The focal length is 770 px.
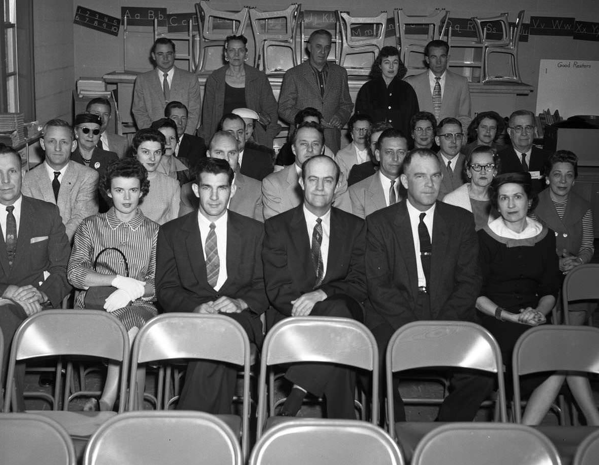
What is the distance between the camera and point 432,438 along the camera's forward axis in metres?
2.14

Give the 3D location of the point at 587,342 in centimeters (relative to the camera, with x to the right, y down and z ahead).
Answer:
(105, 40, 280)

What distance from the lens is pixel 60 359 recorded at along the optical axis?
3444mm

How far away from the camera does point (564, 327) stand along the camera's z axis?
9.20ft

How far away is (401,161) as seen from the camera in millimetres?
4660

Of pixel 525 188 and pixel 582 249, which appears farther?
pixel 582 249

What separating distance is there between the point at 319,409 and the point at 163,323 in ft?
4.54

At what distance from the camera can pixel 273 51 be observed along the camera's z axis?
8648 millimetres

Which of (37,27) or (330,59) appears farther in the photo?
(330,59)

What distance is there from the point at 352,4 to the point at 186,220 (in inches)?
225

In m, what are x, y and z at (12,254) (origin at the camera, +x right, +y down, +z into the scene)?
(-1.39, 0.11, 3.70)

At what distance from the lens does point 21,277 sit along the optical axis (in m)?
3.71

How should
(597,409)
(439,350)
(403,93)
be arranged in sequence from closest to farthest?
1. (439,350)
2. (597,409)
3. (403,93)

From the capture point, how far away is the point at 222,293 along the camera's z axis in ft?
11.9

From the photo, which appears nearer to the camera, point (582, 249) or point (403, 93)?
point (582, 249)

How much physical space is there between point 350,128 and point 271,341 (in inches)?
128

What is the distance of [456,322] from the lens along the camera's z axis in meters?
2.80

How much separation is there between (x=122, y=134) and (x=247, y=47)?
5.80 ft

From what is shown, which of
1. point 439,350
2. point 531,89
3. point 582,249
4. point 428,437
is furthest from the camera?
point 531,89

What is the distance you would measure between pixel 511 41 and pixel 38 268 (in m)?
6.40

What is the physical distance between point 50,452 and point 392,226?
6.68ft

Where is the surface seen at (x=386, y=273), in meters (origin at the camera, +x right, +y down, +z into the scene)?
(0.42, 0.20, 3.66)

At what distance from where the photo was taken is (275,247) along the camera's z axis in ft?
12.0
